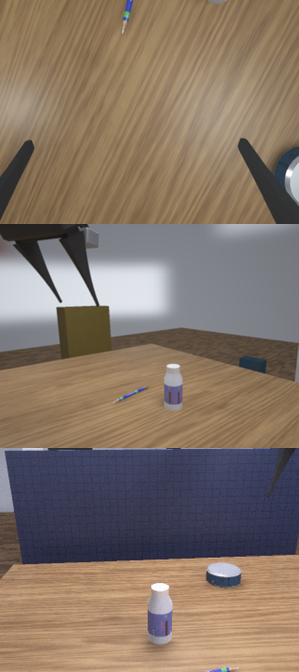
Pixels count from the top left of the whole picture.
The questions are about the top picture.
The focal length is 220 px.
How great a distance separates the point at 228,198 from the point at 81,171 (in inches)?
9.01

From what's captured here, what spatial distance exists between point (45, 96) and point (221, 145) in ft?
0.911

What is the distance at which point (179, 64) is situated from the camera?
1.098ft

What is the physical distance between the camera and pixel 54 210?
350 millimetres

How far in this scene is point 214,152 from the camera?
0.341 metres

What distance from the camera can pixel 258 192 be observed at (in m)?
0.343

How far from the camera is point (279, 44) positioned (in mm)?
331

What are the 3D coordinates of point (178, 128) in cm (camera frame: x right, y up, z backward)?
(4.3, -2.5, -34.0)

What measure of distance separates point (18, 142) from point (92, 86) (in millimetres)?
151

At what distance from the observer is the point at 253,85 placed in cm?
33.5

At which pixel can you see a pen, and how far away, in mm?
(128, 8), 323 mm

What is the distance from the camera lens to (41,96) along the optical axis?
340mm

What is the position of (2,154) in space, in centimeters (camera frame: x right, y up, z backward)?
(-23.8, -6.9, -34.6)

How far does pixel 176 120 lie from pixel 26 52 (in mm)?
252

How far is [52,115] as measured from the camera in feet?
1.121
